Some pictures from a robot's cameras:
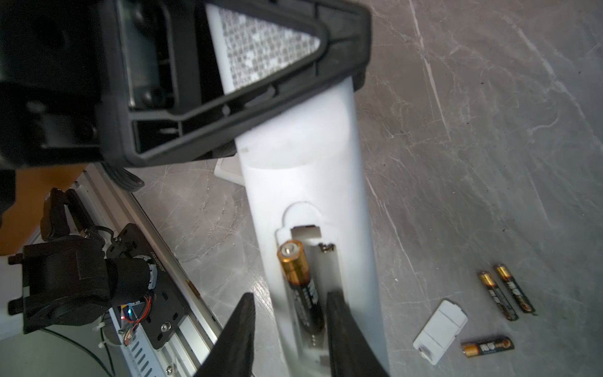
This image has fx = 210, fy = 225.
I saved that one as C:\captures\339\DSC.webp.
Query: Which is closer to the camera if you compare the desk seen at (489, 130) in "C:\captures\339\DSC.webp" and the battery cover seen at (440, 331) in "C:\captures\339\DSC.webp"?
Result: The battery cover.
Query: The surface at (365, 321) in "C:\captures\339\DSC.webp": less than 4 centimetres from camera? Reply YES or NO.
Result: NO.
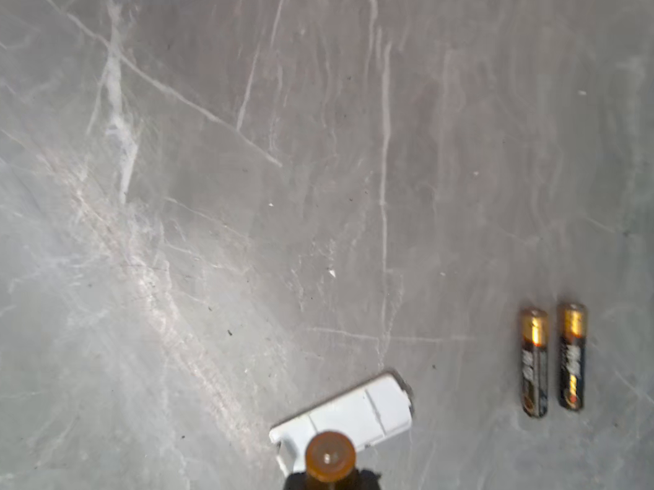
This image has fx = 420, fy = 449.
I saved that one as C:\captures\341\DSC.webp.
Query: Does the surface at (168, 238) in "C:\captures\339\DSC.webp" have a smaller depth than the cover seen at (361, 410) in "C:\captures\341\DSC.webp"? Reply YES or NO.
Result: NO.
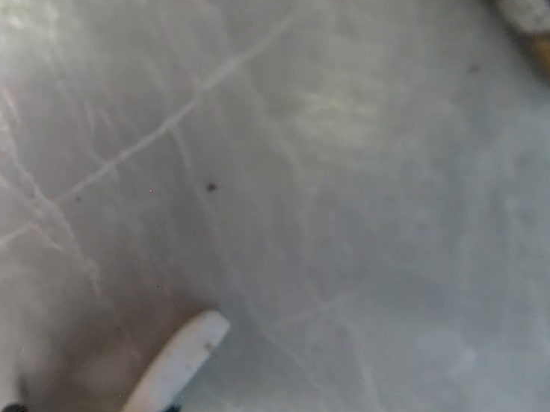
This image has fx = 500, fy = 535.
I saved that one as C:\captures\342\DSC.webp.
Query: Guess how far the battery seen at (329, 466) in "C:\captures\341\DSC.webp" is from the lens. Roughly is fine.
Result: Approximately 9 centimetres.
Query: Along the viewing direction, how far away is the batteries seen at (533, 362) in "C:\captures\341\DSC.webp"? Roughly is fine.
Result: Approximately 17 centimetres.
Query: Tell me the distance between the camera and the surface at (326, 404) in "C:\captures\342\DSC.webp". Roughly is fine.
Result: Approximately 11 centimetres.
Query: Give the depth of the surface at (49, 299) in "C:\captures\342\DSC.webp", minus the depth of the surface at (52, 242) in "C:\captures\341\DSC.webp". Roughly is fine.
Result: -9 centimetres.
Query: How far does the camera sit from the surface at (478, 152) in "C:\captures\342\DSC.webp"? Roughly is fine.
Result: Approximately 8 centimetres.
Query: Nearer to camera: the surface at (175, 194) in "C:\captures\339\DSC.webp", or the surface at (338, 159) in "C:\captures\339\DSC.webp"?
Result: The surface at (338, 159) in "C:\captures\339\DSC.webp".
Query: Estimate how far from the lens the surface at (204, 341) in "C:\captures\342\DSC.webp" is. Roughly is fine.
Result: Approximately 9 centimetres.
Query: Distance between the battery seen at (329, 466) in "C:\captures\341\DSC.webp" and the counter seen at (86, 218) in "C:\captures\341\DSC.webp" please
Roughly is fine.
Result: Approximately 14 centimetres.
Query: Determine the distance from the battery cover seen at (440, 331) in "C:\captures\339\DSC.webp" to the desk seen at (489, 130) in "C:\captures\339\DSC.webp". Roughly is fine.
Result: Approximately 23 centimetres.
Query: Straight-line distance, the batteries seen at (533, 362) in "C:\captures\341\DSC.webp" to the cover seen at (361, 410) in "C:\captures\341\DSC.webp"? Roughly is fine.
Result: Approximately 8 centimetres.
